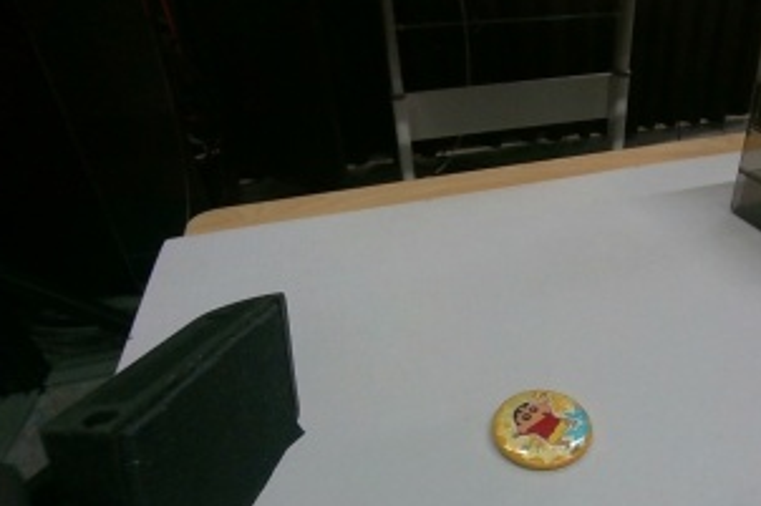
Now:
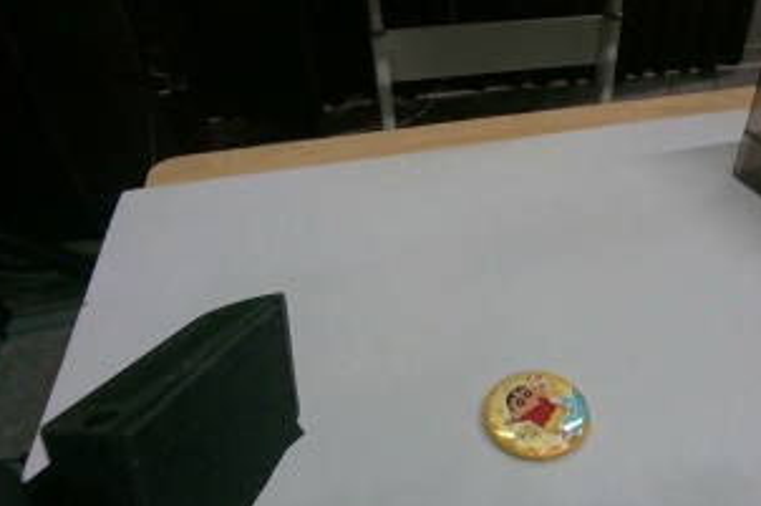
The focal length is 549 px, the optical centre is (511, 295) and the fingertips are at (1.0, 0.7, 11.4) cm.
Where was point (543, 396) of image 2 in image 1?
[547, 412]
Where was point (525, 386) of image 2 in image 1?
[530, 402]
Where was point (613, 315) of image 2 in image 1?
[615, 339]
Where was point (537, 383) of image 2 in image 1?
[542, 400]
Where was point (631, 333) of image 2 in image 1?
[632, 355]
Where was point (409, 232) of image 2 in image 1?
[425, 269]
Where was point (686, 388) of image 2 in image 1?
[685, 404]
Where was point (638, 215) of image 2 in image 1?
[640, 249]
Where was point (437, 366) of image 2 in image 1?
[448, 386]
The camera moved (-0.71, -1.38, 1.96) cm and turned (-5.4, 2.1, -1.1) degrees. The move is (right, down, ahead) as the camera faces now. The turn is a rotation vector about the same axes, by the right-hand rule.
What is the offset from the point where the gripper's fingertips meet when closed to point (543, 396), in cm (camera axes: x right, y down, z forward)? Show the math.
Same point in image 1: (547, 412)
Lens distortion: small
Without the rotation = (547, 412) rotated by (5.4, -2.1, 1.1) degrees = (525, 359)
Parallax in y = 359 - 396 = -37 px
Pixels from centre = 359 - 295 = 64 px
Depth = (focal length * move down - pixels from centre * move ahead) / parallax = (549 * (-1.38) - 64 * 1.96) / (-37) = (-757.62 - 125.44) / (-37) = -883.06 / (-37) = 23.9 cm
Right of the camera = (x - centre x) * depth / focal length = (543 - 511) * 23.9 / 549 = 1.4 cm
Down from the camera = (y - centre y) * depth / focal length = (396 - 295) * 23.9 / 549 = 4.4 cm
Offset = (right, down, depth) - fingertips = (1.4, 4.4, 23.9) - (1.0, 0.7, 11.4) = (0.4, 3.7, 12.5) cm
Between the fingers? no
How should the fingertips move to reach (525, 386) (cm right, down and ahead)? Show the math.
Same point in image 1: (530, 402)
Lens distortion: small
Without the rotation = (530, 402) rotated by (5.4, -2.1, 1.1) degrees = (508, 349)
Parallax in y = 349 - 386 = -37 px
Pixels from centre = 349 - 295 = 54 px
Depth = (focal length * move down - pixels from centre * move ahead) / parallax = (549 * (-1.38) - 54 * 1.96) / (-37) = (-757.62 - 105.84) / (-37) = -863.46 / (-37) = 23.3 cm
Right of the camera = (x - centre x) * depth / focal length = (525 - 511) * 23.3 / 549 = 0.6 cm
Down from the camera = (y - centre y) * depth / focal length = (386 - 295) * 23.3 / 549 = 3.9 cm
Offset = (right, down, depth) - fingertips = (0.6, 3.9, 23.3) - (1.0, 0.7, 11.4) = (-0.4, 3.2, 11.9) cm
Between the fingers? no
